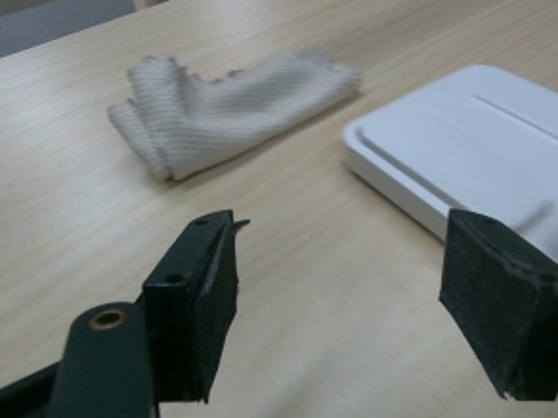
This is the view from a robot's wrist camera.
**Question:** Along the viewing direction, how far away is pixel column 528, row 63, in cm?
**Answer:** roughly 26.9 centimetres

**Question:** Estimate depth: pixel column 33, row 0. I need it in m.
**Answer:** roughly 1.312 metres

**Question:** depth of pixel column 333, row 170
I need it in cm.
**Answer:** roughly 21.6 centimetres

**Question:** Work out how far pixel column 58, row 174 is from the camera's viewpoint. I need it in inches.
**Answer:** roughly 9.3 inches

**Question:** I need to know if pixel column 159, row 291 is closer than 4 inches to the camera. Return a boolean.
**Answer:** true

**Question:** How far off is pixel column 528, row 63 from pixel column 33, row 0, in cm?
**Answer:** roughly 148.8 centimetres

